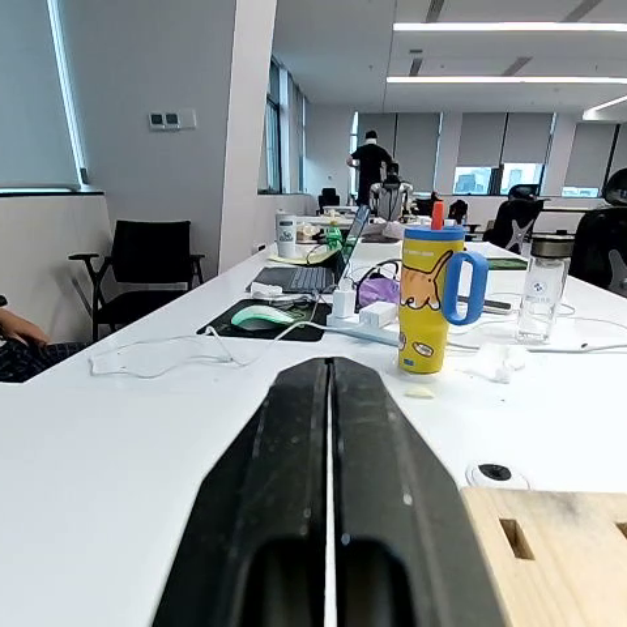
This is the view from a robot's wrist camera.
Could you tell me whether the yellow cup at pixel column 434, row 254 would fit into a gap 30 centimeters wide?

yes

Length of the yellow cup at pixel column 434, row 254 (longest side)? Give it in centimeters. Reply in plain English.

Around 20.7 centimeters, longest side.

